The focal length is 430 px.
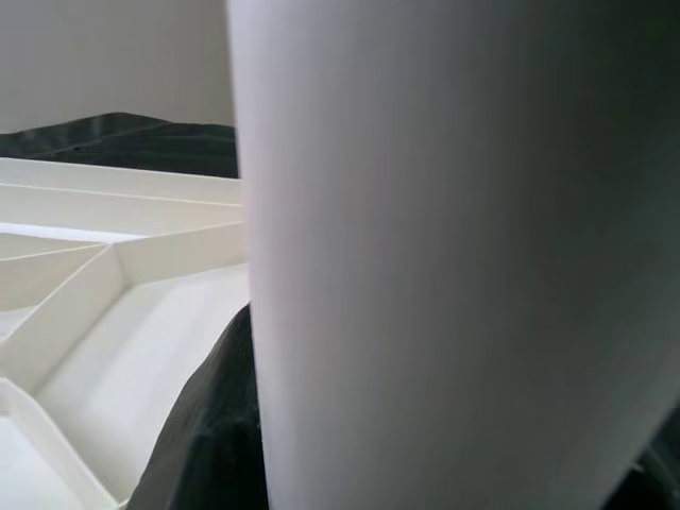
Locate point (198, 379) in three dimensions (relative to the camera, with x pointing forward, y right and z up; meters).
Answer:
(0.069, -0.022, -0.021)

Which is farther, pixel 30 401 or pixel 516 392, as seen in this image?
pixel 30 401

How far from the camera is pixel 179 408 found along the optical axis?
0.220 ft

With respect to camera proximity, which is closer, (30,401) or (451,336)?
(451,336)

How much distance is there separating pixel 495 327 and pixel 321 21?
0.127ft

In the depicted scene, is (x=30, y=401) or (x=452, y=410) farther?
(x=30, y=401)

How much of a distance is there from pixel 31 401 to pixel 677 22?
0.248 meters

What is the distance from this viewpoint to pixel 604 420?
0.057 meters

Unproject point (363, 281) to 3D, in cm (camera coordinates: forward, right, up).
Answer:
(5.1, 0.3, -0.4)

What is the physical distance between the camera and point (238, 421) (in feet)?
0.204

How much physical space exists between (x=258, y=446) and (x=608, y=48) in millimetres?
66

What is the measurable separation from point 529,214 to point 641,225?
0.041 ft

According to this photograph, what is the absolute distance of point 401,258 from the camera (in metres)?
0.049

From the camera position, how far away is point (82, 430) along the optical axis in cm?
19.4

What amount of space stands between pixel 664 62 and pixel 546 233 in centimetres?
1.8

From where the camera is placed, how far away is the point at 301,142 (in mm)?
49

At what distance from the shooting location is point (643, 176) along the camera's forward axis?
0.043 meters

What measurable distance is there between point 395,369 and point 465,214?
2.1 cm

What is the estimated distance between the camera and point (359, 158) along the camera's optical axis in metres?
0.048

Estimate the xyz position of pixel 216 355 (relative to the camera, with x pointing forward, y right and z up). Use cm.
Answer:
(7.0, -2.0, -1.7)

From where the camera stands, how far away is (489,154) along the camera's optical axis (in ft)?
0.143
